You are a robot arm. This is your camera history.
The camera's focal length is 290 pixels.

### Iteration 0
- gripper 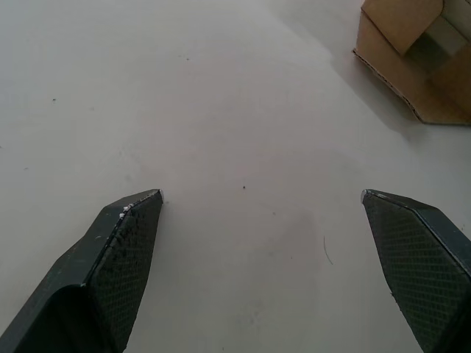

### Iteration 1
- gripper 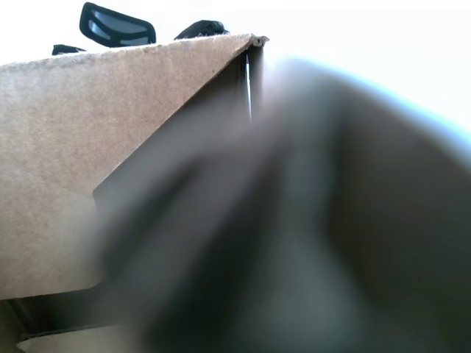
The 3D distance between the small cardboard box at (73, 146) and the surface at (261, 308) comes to 10.3 cm.
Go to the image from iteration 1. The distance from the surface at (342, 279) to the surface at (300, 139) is 6.3 cm.
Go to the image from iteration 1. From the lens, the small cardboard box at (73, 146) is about 11.8 cm away.
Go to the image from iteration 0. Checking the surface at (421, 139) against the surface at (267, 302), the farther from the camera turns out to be the surface at (421, 139).
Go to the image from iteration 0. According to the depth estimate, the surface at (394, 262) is 8.1 cm from the camera.
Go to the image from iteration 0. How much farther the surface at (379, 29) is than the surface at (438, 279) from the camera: 12.6 cm.
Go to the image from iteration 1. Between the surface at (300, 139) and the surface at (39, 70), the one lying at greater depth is the surface at (300, 139).
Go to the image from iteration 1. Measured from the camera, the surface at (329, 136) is 13.6 cm away.
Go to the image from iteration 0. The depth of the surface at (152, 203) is 8.7 cm.
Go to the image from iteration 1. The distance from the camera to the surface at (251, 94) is 12.8 cm.
